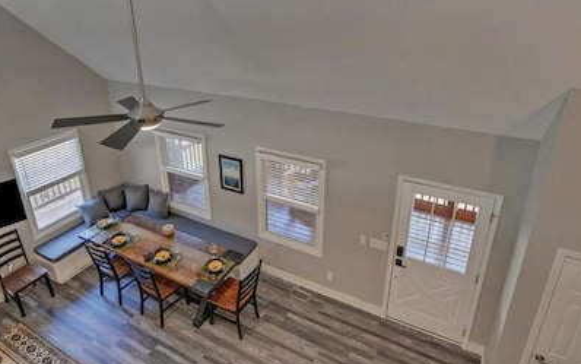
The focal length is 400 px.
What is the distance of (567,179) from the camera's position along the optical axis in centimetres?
331

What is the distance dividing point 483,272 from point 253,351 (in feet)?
9.49

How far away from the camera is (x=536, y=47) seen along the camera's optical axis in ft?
8.84

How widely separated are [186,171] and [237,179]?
1.03 metres

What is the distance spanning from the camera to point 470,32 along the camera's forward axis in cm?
271

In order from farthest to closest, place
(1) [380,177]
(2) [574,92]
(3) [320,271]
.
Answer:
(3) [320,271], (1) [380,177], (2) [574,92]

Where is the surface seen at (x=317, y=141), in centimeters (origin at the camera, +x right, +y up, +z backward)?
(33, 53, -499)

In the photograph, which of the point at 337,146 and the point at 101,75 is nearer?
the point at 337,146

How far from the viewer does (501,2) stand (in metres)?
2.36

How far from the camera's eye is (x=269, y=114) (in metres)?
5.12

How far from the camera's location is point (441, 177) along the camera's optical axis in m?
4.49

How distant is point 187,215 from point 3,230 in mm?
2592

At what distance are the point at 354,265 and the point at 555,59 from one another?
3.49 meters

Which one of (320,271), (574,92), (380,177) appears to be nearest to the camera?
(574,92)

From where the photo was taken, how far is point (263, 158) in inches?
215

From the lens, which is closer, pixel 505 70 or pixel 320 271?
pixel 505 70

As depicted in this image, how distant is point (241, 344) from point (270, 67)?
342 cm

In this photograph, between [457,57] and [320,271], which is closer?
[457,57]

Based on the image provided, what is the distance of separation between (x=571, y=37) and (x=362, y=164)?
2590 mm

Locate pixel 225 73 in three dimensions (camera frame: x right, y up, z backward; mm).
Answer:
(-774, 1281, -4550)

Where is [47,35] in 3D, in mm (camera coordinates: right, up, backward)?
(-3268, 1965, -5040)

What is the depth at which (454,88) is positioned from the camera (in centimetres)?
350

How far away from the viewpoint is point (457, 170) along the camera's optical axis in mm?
4381
